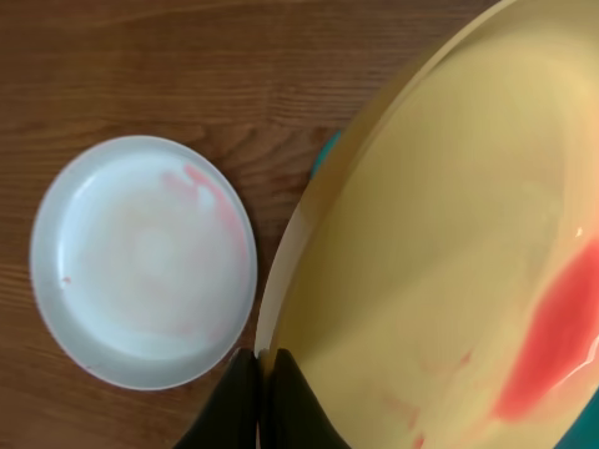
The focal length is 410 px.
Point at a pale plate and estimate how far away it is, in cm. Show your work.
Position in the image: (142, 261)
Edges: (143, 136), (143, 389)
Span in the image = 389 - 136 = 253 px
Real span ≈ 18.5 cm
Distance from the camera = focal length × real span / span in the image = 410 × 18.5 / 253 = 30.0 cm
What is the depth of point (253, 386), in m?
0.078
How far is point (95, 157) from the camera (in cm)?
30.5
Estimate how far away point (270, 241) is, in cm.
29.1
